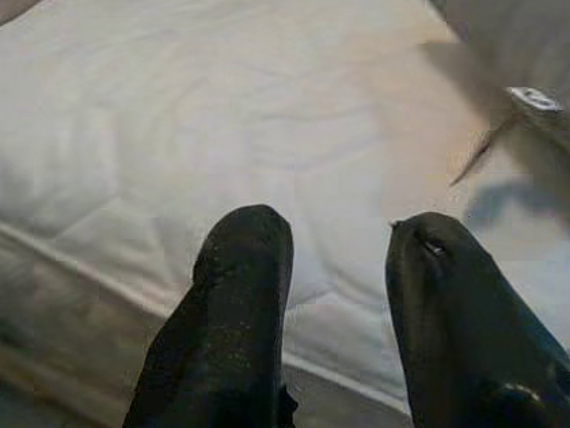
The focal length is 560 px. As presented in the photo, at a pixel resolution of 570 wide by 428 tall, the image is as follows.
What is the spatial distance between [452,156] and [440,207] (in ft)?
0.146

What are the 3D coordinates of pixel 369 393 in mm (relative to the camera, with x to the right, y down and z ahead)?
(54, 113, 354)

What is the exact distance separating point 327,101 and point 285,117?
0.037m

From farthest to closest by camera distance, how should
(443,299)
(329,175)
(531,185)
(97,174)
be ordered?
(97,174) > (329,175) > (531,185) > (443,299)

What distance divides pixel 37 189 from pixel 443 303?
1.507 ft

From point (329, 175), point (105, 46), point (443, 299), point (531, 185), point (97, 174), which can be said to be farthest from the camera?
point (105, 46)

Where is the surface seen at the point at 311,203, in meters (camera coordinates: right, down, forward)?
(0.019, -0.008, 0.380)

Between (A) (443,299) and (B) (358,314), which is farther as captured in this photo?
(B) (358,314)

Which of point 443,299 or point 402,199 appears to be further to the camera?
point 402,199

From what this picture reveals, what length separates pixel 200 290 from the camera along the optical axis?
0.074 metres

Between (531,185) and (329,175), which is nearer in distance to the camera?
(531,185)

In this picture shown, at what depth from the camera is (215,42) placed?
539 millimetres

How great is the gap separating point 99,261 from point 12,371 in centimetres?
49.0

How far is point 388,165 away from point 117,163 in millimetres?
218

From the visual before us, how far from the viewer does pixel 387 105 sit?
42.5cm

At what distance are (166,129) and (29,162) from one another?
0.414ft

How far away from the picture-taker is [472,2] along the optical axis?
34.3 cm

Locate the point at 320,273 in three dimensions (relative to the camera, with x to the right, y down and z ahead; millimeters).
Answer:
(24, 38, 359)

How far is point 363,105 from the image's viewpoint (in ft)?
1.412

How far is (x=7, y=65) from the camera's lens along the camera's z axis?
0.588 metres

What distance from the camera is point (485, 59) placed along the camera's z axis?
0.340m

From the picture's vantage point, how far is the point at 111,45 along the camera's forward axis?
575mm

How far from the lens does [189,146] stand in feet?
1.451
